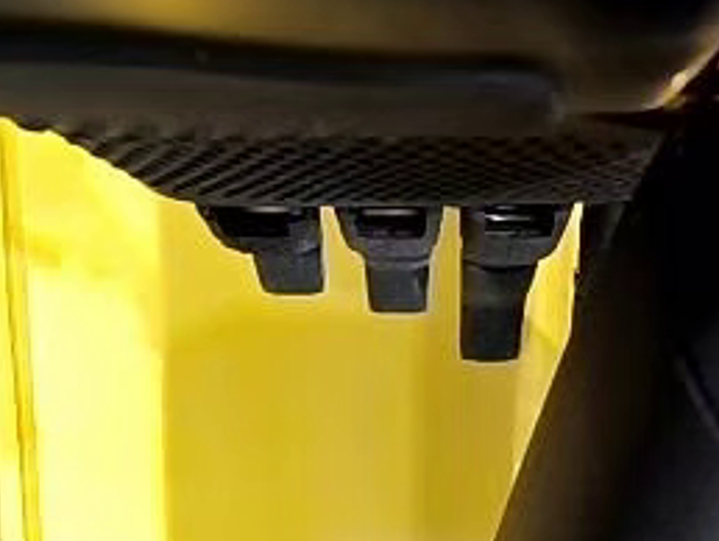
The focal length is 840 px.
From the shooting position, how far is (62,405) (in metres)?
0.470

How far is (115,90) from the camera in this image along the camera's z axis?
0.237 feet

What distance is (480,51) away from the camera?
0.063 meters

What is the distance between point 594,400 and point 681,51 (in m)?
0.033

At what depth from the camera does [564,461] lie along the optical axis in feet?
0.269

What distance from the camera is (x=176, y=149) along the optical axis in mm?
91

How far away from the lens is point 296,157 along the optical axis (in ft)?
0.302

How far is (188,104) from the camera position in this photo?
7.4 cm

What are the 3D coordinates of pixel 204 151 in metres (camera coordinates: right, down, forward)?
(-0.016, -0.012, 0.092)

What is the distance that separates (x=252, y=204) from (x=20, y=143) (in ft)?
1.252

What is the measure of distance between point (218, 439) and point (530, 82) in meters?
0.484

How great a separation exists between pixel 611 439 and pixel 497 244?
62mm

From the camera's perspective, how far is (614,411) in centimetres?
7.5

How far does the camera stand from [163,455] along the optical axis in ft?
1.650

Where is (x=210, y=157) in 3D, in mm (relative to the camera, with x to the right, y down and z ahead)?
(-15, -12, 93)

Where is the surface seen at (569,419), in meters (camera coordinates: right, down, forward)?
(0.021, 0.015, 0.082)
